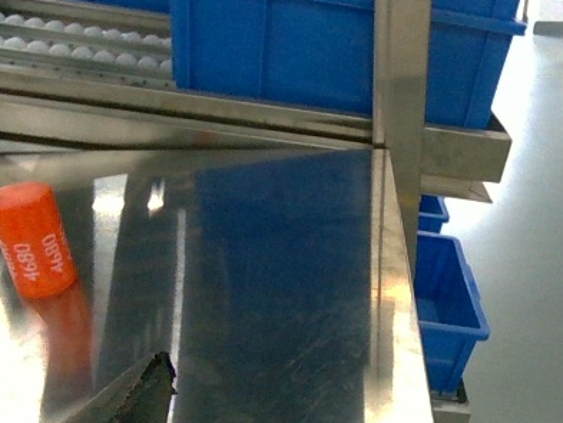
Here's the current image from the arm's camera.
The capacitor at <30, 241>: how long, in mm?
96 mm.
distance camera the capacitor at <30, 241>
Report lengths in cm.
43.8 cm.
